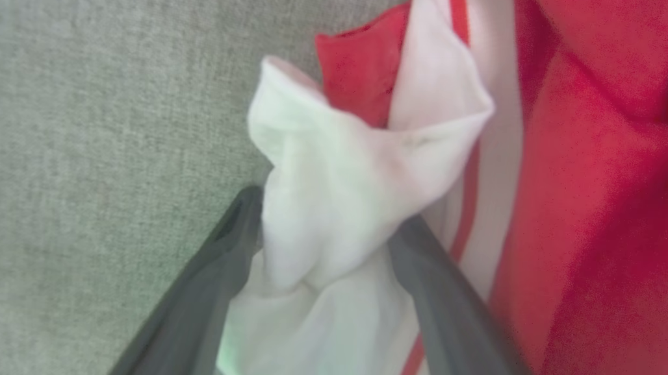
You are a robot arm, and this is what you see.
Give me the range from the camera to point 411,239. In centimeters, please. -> 8.3 cm
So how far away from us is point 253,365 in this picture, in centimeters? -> 9.4 cm
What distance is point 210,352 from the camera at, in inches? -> 2.7 in
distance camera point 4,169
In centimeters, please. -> 8.8 cm
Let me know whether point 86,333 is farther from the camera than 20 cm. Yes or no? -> No
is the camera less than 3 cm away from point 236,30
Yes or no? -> No
